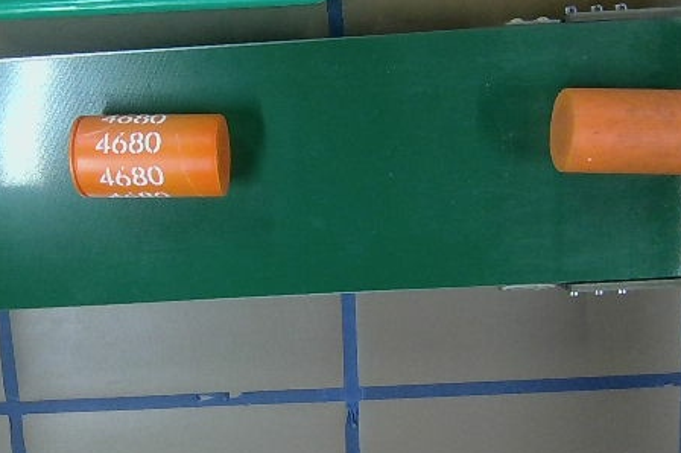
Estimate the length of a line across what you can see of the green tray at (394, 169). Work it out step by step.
Actual size ≈ 14.7 cm
Edge pixels: (256, 44), (267, 294)
Size in the image = sqrt((267 - 256)^2 + (294 - 44)^2) = 250 px
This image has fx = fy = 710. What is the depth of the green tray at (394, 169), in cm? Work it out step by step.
Depth = focal length * actual size / size in the image = 710 * 14.7 / 250 = 41.7 cm
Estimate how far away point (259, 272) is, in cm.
42.4
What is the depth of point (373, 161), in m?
0.414
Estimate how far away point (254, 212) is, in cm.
42.1
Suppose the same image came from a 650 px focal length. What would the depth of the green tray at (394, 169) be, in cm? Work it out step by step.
Depth = focal length * actual size / size in the image = 650 * 14.7 / 250 = 38.2 cm
